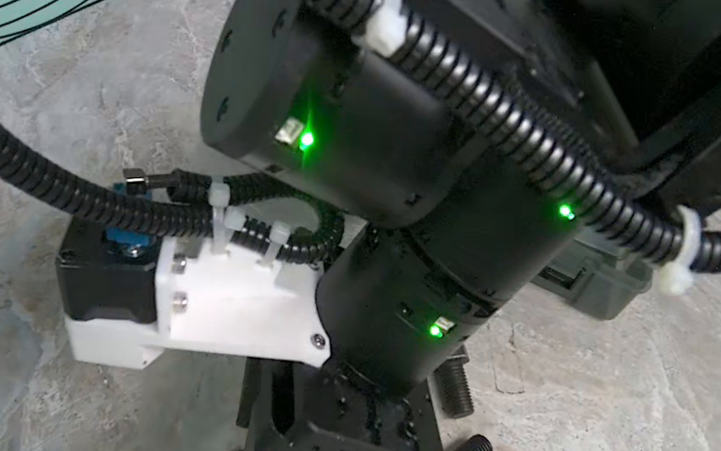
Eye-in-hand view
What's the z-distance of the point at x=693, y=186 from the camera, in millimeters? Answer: Depth: 129 mm.
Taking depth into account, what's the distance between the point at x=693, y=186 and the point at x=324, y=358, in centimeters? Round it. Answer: They're about 13 cm apart.
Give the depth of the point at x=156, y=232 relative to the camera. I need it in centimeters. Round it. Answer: Roughly 17 cm from the viewpoint.
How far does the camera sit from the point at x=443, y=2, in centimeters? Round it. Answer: Somewhere near 12 cm.
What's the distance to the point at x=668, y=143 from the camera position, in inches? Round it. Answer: That's 5 in.
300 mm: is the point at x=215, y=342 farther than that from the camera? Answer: no
